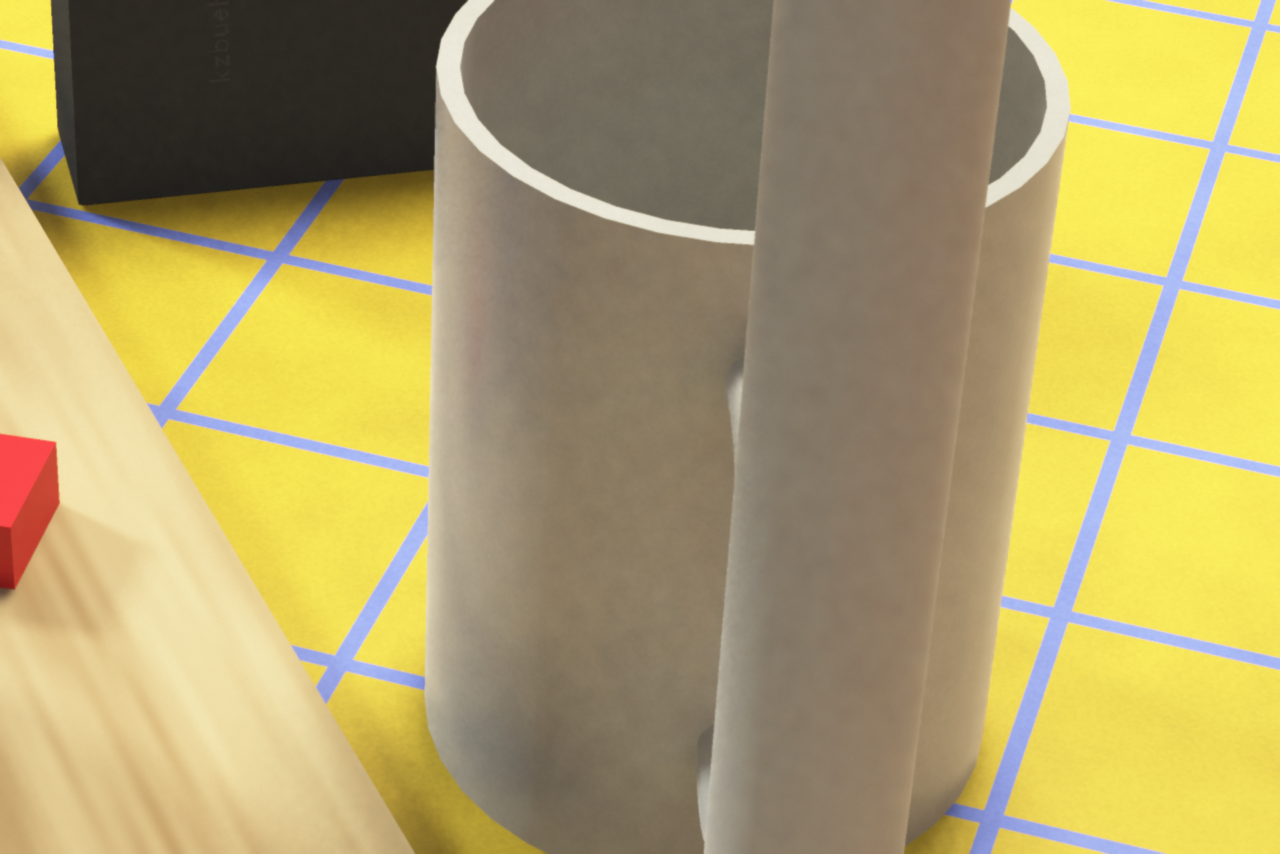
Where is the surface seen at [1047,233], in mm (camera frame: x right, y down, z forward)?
(53, -25, 454)

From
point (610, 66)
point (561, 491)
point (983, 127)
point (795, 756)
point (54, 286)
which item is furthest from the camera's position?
point (54, 286)

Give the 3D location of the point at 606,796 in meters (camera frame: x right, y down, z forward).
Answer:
(-0.005, 0.050, 0.478)

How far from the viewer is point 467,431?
1.522 feet

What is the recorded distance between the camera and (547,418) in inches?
17.65

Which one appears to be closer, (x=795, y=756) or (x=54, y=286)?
(x=795, y=756)

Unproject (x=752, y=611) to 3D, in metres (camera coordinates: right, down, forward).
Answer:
(0.010, 0.017, 0.321)

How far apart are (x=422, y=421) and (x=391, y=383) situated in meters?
0.012

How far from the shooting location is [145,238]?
0.611m

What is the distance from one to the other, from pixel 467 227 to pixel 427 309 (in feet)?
0.497

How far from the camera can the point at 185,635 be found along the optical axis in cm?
50.2

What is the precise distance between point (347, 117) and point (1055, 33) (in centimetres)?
14.9

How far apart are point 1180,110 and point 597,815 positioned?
24.2 cm

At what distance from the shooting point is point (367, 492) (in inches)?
21.86

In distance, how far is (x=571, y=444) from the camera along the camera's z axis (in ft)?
1.470

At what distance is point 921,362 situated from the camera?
0.992 feet

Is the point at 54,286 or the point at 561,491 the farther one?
the point at 54,286

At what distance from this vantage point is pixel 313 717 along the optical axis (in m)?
0.489

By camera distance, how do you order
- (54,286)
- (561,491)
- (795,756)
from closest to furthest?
(795,756)
(561,491)
(54,286)

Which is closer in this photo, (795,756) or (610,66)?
(795,756)

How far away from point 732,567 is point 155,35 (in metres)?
0.304

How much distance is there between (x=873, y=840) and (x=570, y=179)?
18.5 centimetres

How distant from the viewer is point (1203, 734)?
1.698 feet
